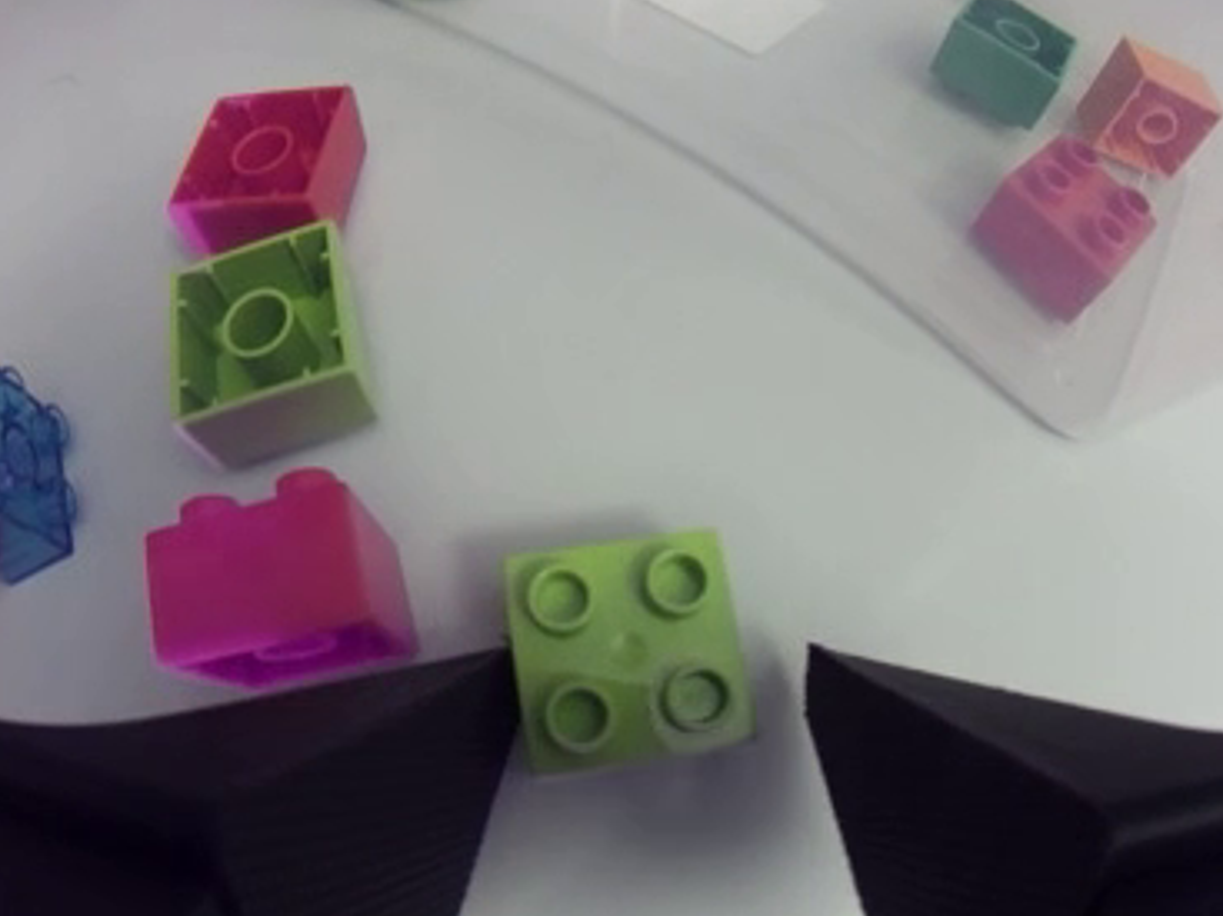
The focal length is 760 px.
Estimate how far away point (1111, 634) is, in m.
0.13
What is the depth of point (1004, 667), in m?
0.13
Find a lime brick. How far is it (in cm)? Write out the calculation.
Pixel: (628, 647)
Opposite edges: (515, 667), (739, 635)
Size in the image = √((739 - 515)² + (667 - 635)²) = 226 px
Actual size ≈ 3.1 cm
Depth = focal length × actual size / size in the image = 760 × 3.1 / 226 = 10.4 cm
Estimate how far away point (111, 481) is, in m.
0.12
